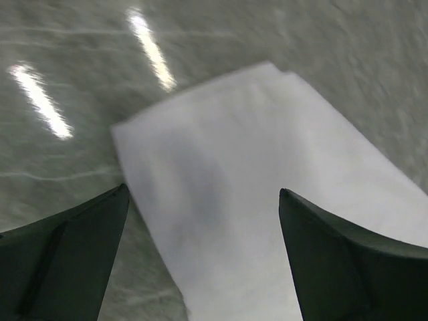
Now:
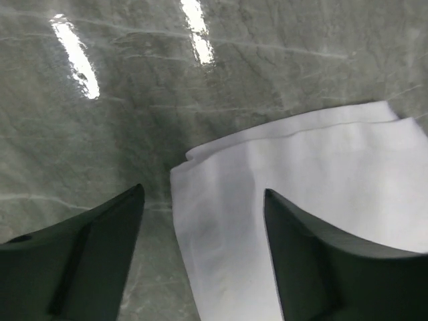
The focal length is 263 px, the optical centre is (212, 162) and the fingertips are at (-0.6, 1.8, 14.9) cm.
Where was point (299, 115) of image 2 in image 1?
[207, 81]
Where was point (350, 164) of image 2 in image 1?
[260, 115]
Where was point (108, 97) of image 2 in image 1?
[57, 84]
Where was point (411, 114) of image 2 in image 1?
[296, 70]
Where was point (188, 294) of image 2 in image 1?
[155, 251]
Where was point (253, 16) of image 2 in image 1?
[158, 13]
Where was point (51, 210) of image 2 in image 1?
[24, 184]
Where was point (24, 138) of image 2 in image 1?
out of view
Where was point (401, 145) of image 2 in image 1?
[293, 94]
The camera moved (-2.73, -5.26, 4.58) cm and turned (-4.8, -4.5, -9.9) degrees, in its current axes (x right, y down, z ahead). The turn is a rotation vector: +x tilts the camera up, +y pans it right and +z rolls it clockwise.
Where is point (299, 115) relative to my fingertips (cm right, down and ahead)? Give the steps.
Match in image 1: (207, 81)
Lens distortion: small
Corrected for the turn = (207, 81) rotated by (4.8, 4.5, 9.9) degrees = (244, 58)
Disparity in y = 58 - 115 = -57 px
Pixels from centre = 58 - 162 = -104 px
Depth = (focal length · move down - pixels from centre · move ahead) / disparity = (263 · (-5.26) - (-104) · 4.58) / (-57) = (-1383.38 - (-476.32)) / (-57) = -907.06 / (-57) = 15.9 cm
Right of the camera = (x - centre x) · depth / focal length = (299 - 212) · 15.9 / 263 = 5.3 cm
Down from the camera = (y - centre y) · depth / focal length = (115 - 162) · 15.9 / 263 = -2.8 cm
From the fingertips = (right, down, depth) - fingertips = (5.3, -2.8, 15.9) - (-0.6, 1.8, 14.9) = (5.9, -4.6, 1.0) cm
Is that point where the fingertips would close? no
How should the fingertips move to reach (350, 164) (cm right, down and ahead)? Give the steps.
Match in image 1: (260, 115)
Lens distortion: small
Corrected for the turn = (260, 115) rotated by (4.8, 4.5, 9.9) degrees = (292, 102)
Disparity in y = 102 - 164 = -62 px
Pixels from centre = 102 - 162 = -60 px
Depth = (focal length · move down - pixels from centre · move ahead) / disparity = (263 · (-5.26) - (-60) · 4.58) / (-62) = (-1383.38 - (-274.8)) / (-62) = -1108.58 / (-62) = 17.9 cm
Right of the camera = (x - centre x) · depth / focal length = (350 - 212) · 17.9 / 263 = 9.4 cm
Down from the camera = (y - centre y) · depth / focal length = (164 - 162) · 17.9 / 263 = 0.1 cm
From the fingertips = (right, down, depth) - fingertips = (9.4, 0.1, 17.9) - (-0.6, 1.8, 14.9) = (10.0, -1.7, 3.0) cm
Is that point where the fingertips would close? no
